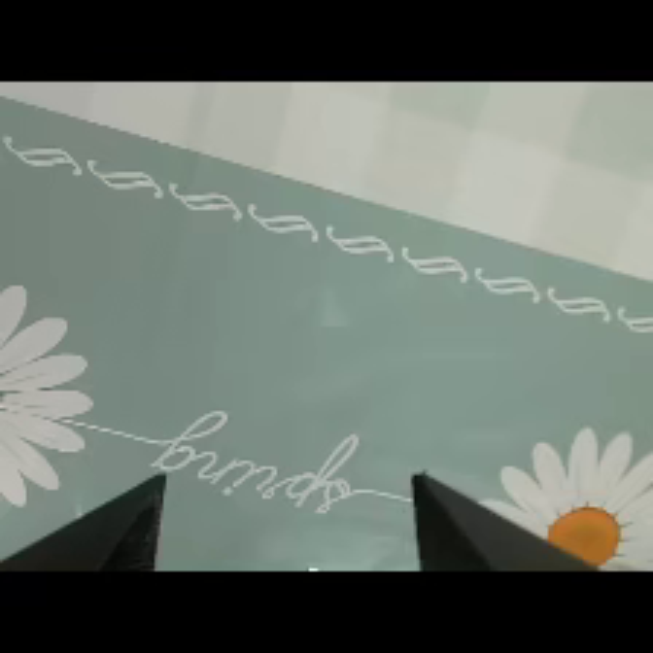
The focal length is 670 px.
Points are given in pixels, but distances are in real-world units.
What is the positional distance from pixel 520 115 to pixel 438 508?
20.4 centimetres

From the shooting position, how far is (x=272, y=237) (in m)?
0.306

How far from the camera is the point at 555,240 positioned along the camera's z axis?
0.310m

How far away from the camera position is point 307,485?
1.111 ft

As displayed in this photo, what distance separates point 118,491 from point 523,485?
0.206 meters

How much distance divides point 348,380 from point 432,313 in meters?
0.051

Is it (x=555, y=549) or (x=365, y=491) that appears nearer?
(x=555, y=549)

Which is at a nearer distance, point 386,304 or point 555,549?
point 555,549

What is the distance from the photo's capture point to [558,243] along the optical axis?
1.020 feet

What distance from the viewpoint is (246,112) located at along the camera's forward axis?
0.965ft

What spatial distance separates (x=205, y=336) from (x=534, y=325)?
0.514 feet

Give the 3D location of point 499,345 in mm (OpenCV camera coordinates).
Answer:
(104, -9, 320)

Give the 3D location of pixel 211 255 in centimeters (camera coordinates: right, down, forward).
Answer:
(-3.3, -5.0, 30.8)

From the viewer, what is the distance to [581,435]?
33.3 cm

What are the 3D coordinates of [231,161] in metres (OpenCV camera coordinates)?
(-0.023, -0.091, 0.302)

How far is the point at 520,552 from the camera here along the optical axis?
0.461ft

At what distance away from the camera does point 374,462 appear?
335 mm

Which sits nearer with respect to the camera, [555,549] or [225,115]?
[555,549]

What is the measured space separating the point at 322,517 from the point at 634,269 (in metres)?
0.192

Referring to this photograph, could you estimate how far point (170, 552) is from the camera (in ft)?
1.142

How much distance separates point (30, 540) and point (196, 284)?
160mm
